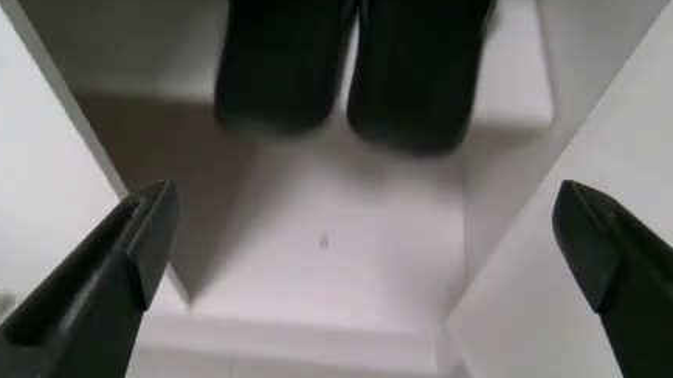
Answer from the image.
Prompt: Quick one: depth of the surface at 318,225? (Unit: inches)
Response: 17.3 inches

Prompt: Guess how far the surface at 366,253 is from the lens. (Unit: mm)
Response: 431 millimetres

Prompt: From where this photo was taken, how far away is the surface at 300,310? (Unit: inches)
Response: 16.2 inches

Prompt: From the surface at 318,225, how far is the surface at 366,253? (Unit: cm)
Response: 4.8 centimetres

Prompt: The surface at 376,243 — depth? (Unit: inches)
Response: 17.2 inches

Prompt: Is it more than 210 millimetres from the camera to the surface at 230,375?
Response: yes

